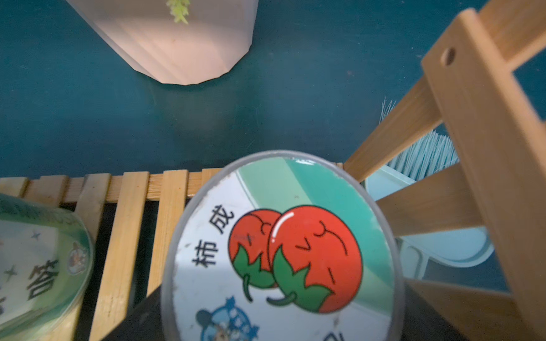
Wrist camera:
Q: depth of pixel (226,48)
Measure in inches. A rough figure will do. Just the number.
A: 8
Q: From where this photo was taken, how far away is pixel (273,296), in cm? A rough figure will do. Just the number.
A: 7
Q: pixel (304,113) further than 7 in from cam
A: yes
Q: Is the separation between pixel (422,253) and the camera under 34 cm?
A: yes
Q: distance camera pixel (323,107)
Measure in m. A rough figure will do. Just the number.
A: 0.23
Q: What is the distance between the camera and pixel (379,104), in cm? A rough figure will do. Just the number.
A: 24
